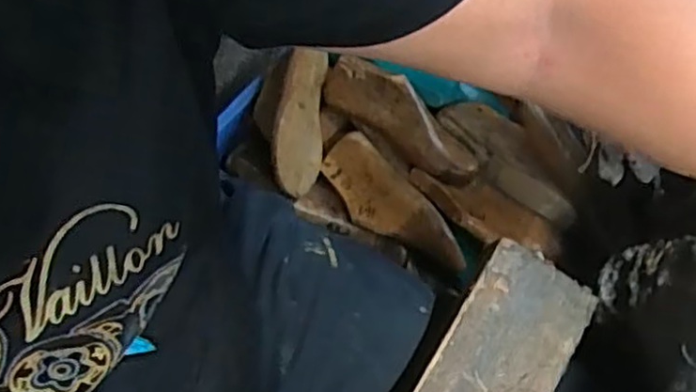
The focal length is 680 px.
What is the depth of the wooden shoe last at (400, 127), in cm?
86.5
